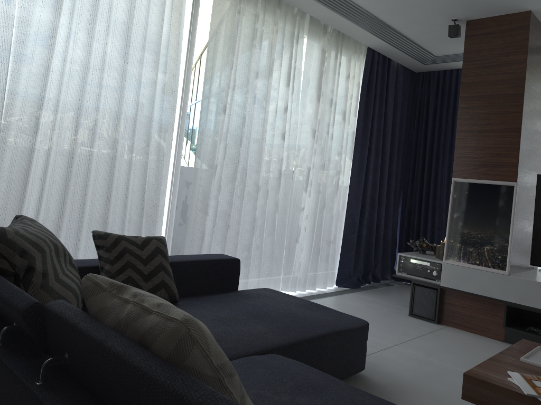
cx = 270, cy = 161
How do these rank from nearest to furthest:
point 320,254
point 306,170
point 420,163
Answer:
1. point 306,170
2. point 320,254
3. point 420,163

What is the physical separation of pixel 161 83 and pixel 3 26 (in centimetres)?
101

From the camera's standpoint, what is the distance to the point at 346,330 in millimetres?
2384

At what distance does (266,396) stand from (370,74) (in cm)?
414

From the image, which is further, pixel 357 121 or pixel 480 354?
pixel 357 121

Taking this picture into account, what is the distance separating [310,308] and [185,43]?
83.2 inches

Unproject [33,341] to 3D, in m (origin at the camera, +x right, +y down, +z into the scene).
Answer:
(-0.67, 0.51, 1.33)

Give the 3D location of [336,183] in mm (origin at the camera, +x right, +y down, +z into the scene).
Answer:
(660, 230, 4682)

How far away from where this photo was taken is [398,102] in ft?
18.0

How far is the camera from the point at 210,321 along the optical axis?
2117 mm

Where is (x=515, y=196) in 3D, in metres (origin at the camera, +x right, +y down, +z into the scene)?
(1.85, 0.27, 3.53)

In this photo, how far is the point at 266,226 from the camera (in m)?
4.05

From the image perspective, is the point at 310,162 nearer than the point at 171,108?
No

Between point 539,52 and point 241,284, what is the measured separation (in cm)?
311

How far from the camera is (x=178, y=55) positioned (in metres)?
3.33

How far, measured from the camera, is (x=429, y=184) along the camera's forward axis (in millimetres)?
5532

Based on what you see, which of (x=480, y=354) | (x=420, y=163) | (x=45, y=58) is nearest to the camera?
(x=45, y=58)

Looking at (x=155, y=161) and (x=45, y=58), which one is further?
(x=155, y=161)

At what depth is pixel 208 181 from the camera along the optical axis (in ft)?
11.5

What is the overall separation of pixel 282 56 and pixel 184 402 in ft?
11.7

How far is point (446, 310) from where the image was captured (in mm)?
3807

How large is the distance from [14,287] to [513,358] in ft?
6.62

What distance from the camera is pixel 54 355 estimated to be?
126 cm
